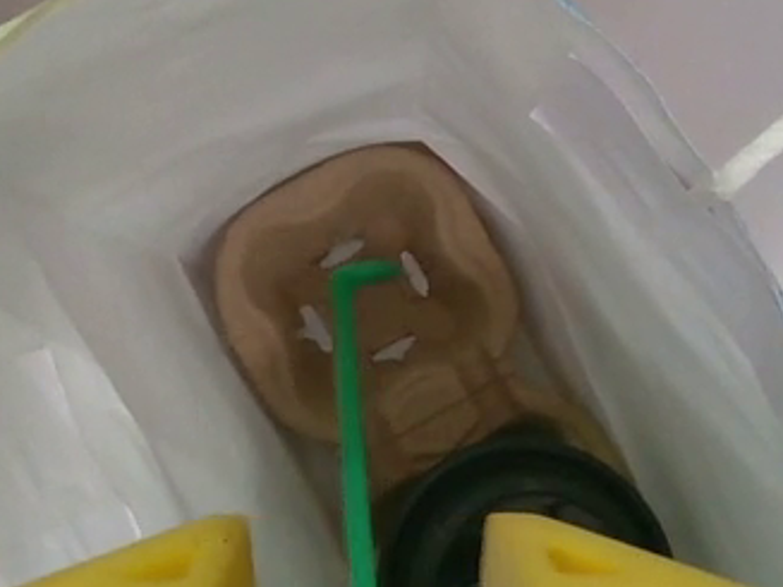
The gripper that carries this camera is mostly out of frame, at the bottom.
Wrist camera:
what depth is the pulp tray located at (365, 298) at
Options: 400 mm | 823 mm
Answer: 400 mm
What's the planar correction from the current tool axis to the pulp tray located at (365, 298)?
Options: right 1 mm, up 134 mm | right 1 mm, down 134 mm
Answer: right 1 mm, down 134 mm
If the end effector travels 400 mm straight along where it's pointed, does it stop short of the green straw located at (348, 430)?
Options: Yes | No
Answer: No
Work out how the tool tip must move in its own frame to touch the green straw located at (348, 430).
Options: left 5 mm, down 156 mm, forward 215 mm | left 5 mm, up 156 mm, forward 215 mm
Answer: left 5 mm, down 156 mm, forward 215 mm
